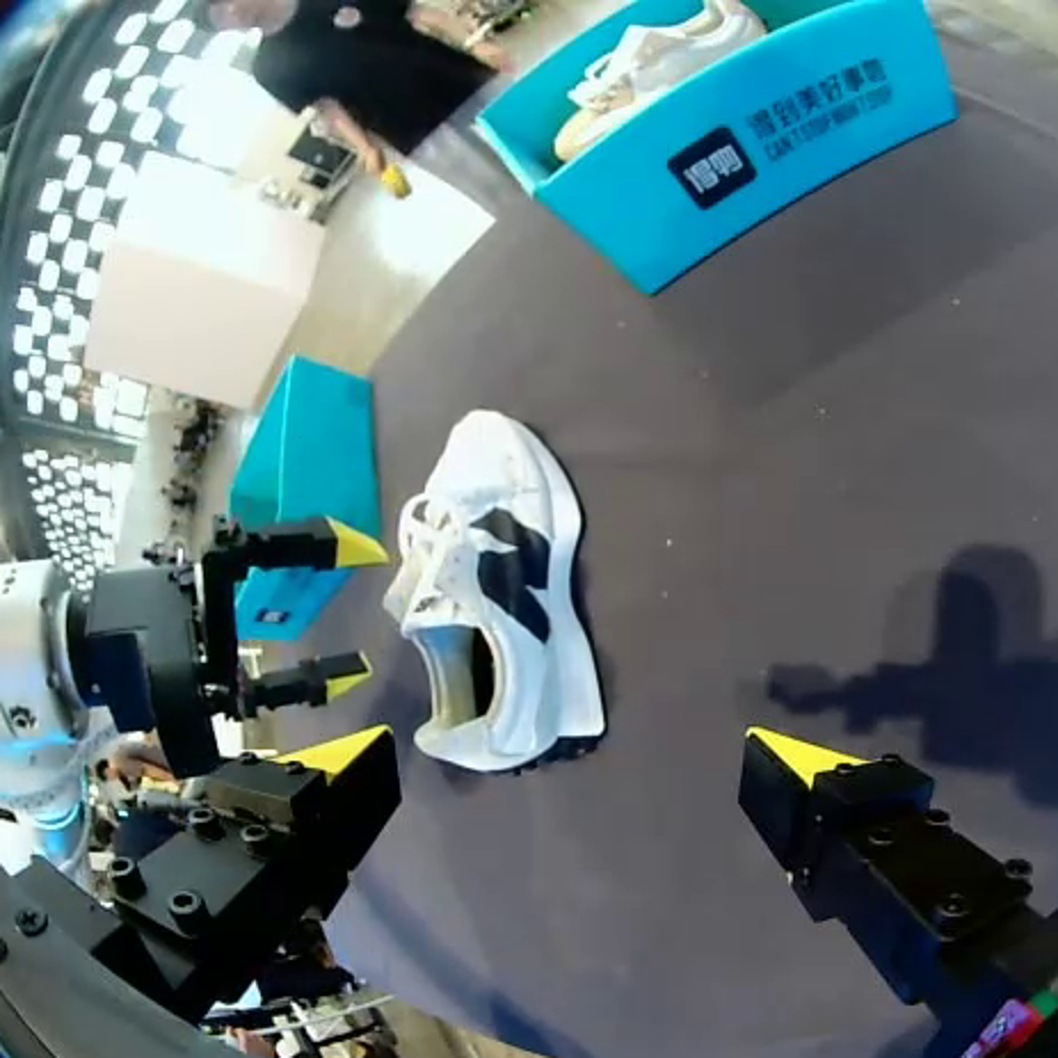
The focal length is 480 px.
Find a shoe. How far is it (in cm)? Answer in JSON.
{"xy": [481, 604], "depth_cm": 29.3}
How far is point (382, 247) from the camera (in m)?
3.156
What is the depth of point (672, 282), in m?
0.339
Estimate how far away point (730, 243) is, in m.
0.308
